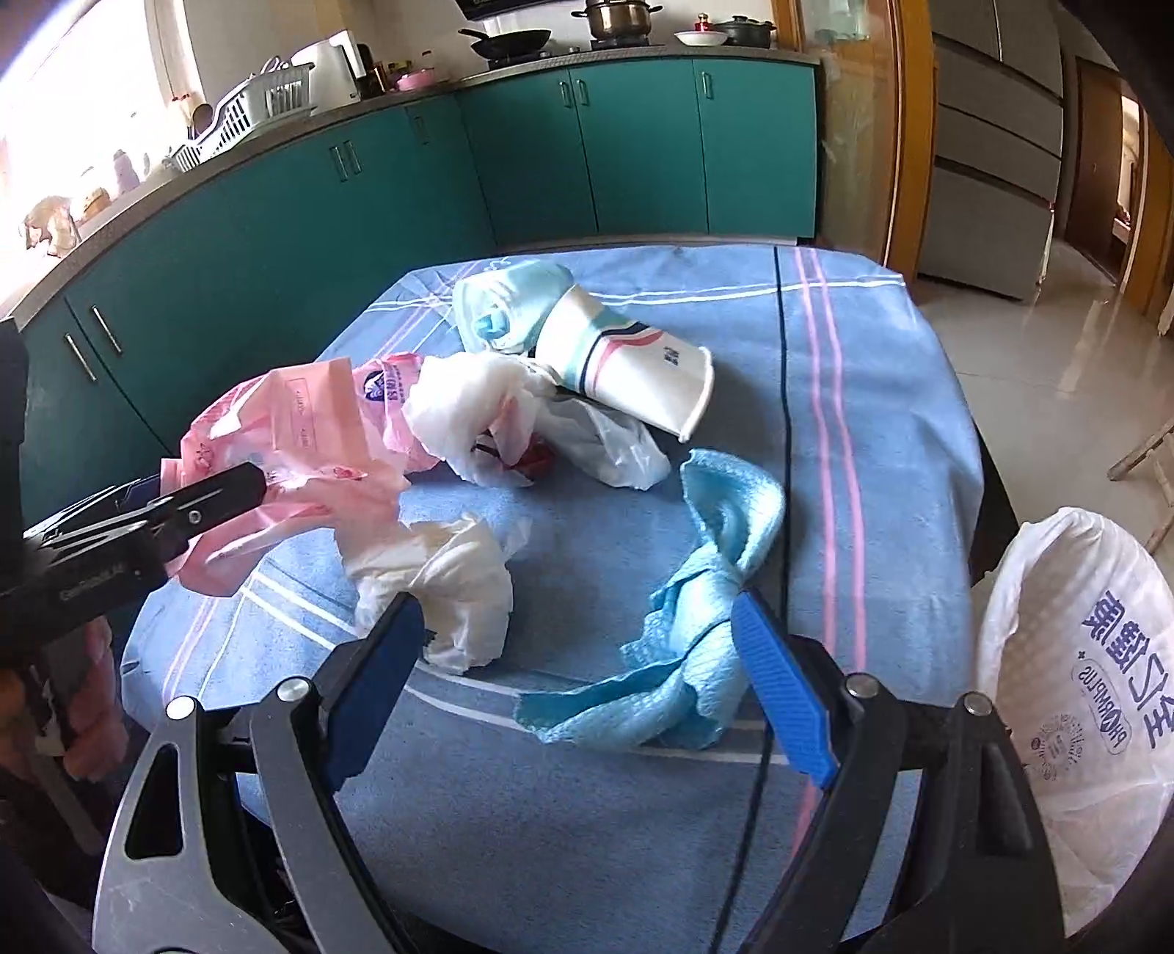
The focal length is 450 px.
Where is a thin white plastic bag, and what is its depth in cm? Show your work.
Pixel: (609, 445)
Opposite edges: (539, 406), (665, 476)
Span in pixels = √((665 − 539)² + (476 − 406)²) = 144 px
True span ≈ 6.7 cm
Distance from the camera = focal length × true span / span in pixels = 450 × 6.7 / 144 = 20.9 cm
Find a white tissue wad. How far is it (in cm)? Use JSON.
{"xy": [450, 564], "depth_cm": 16.3}
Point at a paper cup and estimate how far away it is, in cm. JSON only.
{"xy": [637, 369], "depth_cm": 20.7}
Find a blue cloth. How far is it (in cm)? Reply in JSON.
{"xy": [682, 687], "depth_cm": 13.9}
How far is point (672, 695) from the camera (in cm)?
13.9
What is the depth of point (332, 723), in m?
0.062
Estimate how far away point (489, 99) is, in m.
1.187
